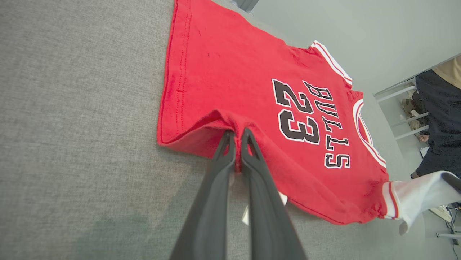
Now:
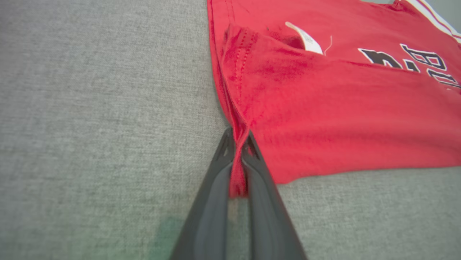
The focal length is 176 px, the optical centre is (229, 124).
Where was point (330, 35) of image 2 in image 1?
[255, 66]
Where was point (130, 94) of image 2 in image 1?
[105, 93]
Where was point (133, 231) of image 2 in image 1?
[101, 179]
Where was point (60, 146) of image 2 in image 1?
[52, 123]
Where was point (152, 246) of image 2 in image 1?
[113, 188]
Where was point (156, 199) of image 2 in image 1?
[118, 162]
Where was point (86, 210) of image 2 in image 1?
[71, 165]
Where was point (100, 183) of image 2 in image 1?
[81, 150]
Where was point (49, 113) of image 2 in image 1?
[43, 99]
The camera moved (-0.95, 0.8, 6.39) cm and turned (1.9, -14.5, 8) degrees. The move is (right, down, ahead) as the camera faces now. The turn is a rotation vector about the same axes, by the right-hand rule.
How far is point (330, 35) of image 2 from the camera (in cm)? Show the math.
In image 1: (255, 66)
Lens distortion: small
With the camera's turn undone = (255, 66) rotated by (-1.9, 14.5, -8) degrees = (294, 62)
Disparity in x = 294 - 330 = -36 px
Pixels from centre = 294 - 229 = 65 px
Depth = (focal length * move right - pixels from centre * move ahead) / disparity = (176 * (-0.95) - 65 * 6.39) / (-36) = (-167.2 - 415.35) / (-36) = -582.55 / (-36) = 16.2 cm
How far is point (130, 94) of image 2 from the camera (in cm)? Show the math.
In image 1: (105, 93)
Lens distortion: small
With the camera's turn undone = (105, 93) rotated by (-1.9, 14.5, -8) degrees = (161, 115)
Disparity in x = 161 - 130 = 31 px
Pixels from centre = 161 - 229 = -68 px
Depth = (focal length * move right - pixels from centre * move ahead) / disparity = (176 * (-0.95) - (-68) * 6.39) / 31 = (-167.2 - (-434.52)) / 31 = 267.32 / 31 = 8.6 cm
